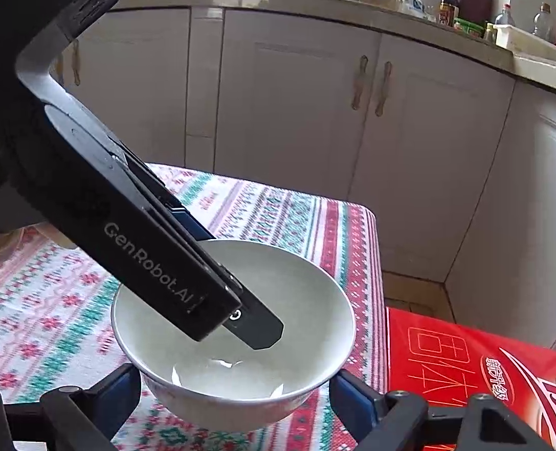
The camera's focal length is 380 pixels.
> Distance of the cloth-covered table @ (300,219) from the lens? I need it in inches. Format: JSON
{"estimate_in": 16.6}
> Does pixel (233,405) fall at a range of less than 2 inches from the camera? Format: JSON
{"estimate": false}
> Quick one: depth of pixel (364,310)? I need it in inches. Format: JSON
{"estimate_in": 11.8}
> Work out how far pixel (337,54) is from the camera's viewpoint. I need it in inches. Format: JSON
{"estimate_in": 34.5}
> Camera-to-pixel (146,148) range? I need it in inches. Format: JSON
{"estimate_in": 41.7}
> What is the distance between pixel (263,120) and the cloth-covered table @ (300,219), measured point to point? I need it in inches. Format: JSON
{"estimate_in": 24.9}
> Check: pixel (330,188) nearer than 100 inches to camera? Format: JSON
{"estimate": true}
